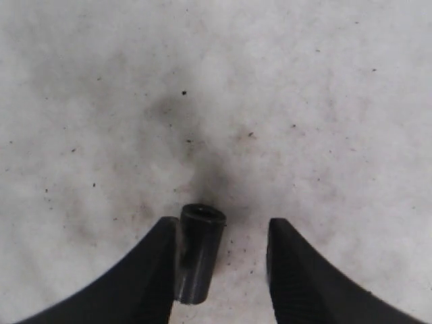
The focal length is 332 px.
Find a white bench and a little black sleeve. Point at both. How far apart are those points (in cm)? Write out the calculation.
White bench: at (317, 94), depth: about 13.1 cm
Little black sleeve: at (199, 260), depth: about 12.4 cm
Gap across the image: about 7.8 cm
Depth gap = 13.1 - 12.4 = 0.7 cm
Straight-line distance = sqrt(gap across the image^2 + depth gap^2) = sqrt(7.8^2 + 0.7^2) = 7.8 cm
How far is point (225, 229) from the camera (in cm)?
14.1
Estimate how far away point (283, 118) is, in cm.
13.3
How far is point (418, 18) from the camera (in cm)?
12.6
